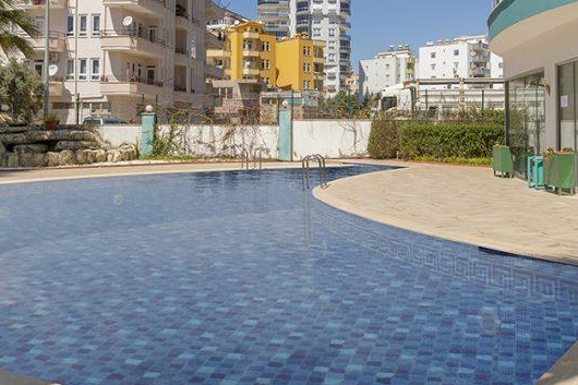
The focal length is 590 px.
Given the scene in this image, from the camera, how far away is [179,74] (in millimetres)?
46885

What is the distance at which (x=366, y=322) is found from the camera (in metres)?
6.02

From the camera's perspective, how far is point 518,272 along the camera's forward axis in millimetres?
7491

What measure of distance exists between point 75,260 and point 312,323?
4.50 metres

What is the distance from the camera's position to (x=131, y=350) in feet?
18.4

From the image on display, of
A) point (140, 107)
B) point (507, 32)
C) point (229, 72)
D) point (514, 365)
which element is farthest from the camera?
point (229, 72)

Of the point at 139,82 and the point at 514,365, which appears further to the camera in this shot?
the point at 139,82

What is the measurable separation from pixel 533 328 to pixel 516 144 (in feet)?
47.6

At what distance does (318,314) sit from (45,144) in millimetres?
22066

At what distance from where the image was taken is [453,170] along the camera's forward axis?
20925 millimetres

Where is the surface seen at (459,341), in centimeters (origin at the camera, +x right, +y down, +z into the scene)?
(153, 130, 543)

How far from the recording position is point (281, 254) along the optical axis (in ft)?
29.5

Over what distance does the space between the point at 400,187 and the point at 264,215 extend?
15.7ft

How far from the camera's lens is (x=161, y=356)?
17.9 feet

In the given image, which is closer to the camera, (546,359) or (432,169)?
(546,359)

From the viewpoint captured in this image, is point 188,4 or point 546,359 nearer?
point 546,359

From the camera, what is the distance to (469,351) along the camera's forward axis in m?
5.21

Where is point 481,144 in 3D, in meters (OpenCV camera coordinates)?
(7.79, -1.99, 23.39)

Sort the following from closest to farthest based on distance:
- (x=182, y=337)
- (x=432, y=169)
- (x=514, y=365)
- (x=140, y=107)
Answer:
(x=514, y=365)
(x=182, y=337)
(x=432, y=169)
(x=140, y=107)

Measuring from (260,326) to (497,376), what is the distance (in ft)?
7.58

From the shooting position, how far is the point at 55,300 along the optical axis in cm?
710

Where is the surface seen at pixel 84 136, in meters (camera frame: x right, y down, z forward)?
(-8.91, -2.58, 26.61)

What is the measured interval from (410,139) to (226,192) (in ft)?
37.2
